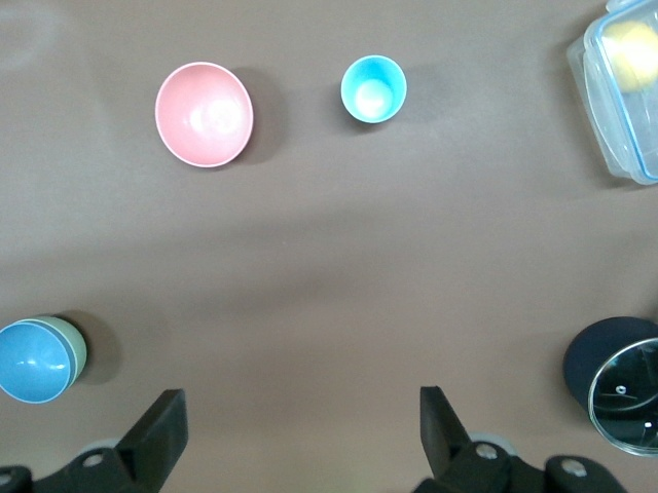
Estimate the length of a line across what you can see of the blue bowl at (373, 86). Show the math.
Real size ≈ 8.0 cm
Opposite edges: (341, 89), (406, 89)
Size in pixels = 406 - 341 = 65 px
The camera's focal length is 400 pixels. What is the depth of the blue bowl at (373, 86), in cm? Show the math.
Depth = focal length · real size / size in pixels = 400 · 8.0 / 65 = 49.2 cm
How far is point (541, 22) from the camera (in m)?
0.50
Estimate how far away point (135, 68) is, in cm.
57.2
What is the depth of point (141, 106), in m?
0.58
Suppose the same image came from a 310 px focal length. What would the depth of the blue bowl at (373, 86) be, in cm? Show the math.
Depth = focal length · real size / size in pixels = 310 · 8.0 / 65 = 38.2 cm
